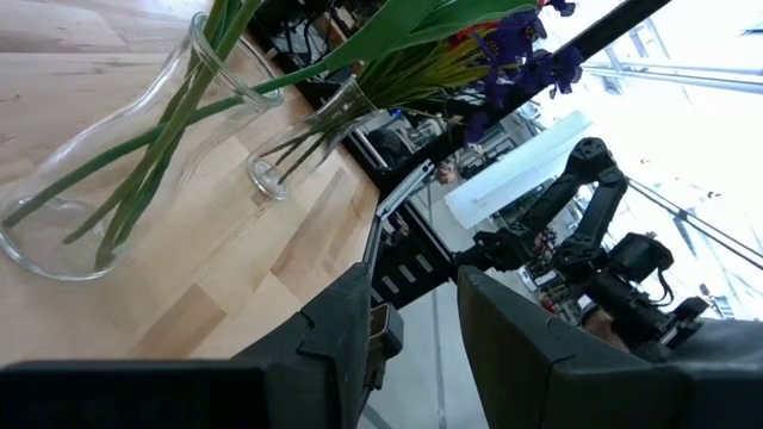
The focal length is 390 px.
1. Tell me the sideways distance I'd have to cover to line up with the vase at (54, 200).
163 millimeters to the left
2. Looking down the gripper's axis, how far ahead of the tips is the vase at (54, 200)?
71 millimeters
